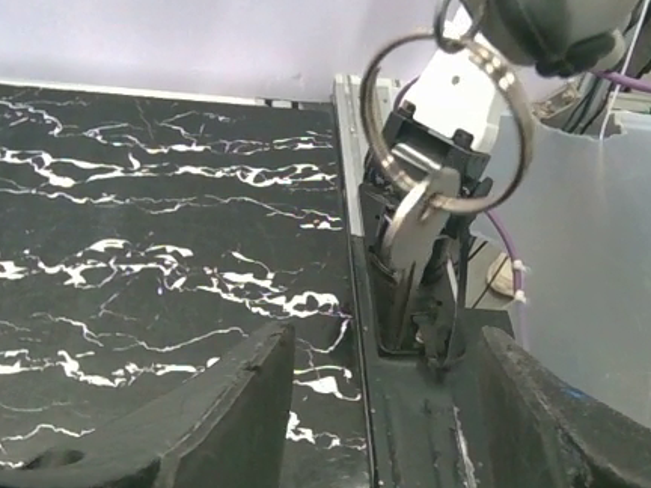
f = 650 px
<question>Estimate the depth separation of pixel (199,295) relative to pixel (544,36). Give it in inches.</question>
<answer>18.0in</answer>
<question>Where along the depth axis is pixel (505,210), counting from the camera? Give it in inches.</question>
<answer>25.2in</answer>
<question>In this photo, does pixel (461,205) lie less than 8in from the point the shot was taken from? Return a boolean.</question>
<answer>false</answer>
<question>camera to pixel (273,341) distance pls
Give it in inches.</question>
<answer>5.3in</answer>
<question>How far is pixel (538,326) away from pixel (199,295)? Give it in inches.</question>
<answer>11.0in</answer>
